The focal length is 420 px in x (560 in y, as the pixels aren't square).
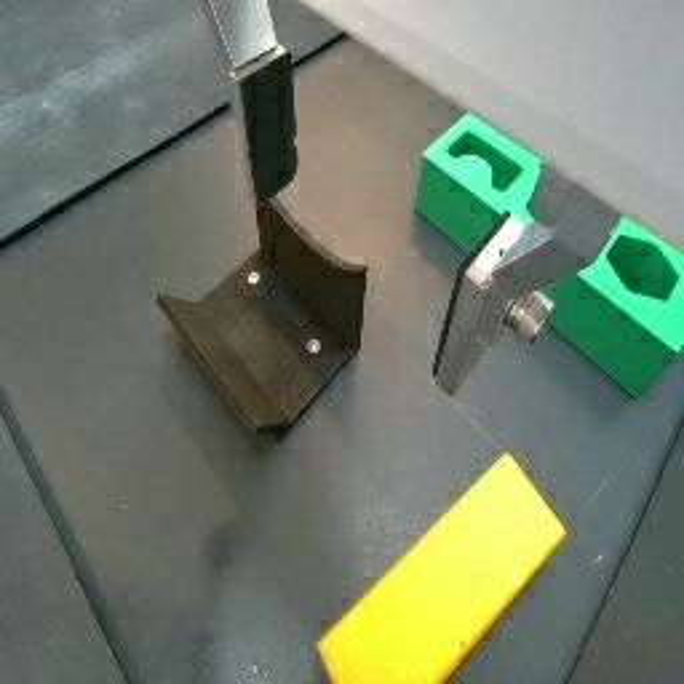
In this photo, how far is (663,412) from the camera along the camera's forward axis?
32.2 centimetres

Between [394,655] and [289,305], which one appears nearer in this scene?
[394,655]

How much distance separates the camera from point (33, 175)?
1.287ft

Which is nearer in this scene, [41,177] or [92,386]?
[92,386]

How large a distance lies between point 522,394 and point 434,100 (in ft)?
1.024

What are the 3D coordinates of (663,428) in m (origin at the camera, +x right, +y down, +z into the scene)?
(0.252, 0.050, 0.316)

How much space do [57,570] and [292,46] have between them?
1.599ft

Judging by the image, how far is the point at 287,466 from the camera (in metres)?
0.298

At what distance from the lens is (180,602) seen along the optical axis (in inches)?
10.12

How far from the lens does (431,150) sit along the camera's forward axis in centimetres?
38.1

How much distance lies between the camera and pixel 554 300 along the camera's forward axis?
1.124ft

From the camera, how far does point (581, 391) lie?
33.0cm

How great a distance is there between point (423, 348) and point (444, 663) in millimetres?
177

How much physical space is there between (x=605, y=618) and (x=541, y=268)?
0.233 metres

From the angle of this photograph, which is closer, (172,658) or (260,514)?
(172,658)

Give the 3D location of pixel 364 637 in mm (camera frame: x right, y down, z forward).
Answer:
(16, 119, 223)

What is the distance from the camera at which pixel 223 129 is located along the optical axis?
18.56 inches

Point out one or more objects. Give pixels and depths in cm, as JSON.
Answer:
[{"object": "board", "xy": [610, 311], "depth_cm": 31.1}, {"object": "block", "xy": [452, 578], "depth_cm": 23.7}, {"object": "fixture", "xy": [271, 327], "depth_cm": 34.3}]
